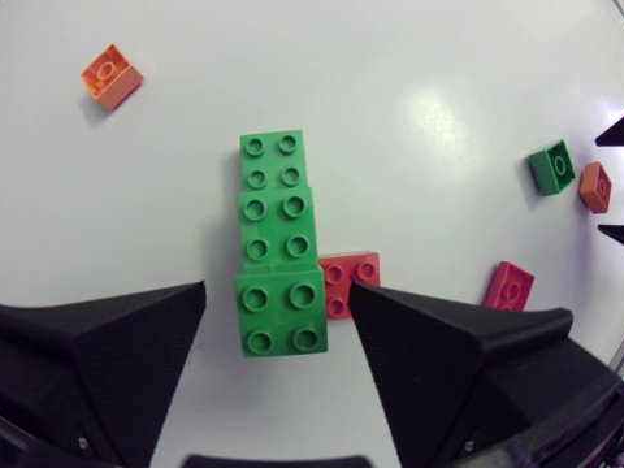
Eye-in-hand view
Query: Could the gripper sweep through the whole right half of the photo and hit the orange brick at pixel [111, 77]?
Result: no
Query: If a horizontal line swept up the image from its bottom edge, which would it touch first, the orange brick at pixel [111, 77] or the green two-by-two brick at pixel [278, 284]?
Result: the green two-by-two brick
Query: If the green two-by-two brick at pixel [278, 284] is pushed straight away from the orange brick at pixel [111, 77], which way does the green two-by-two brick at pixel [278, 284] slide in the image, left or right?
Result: right
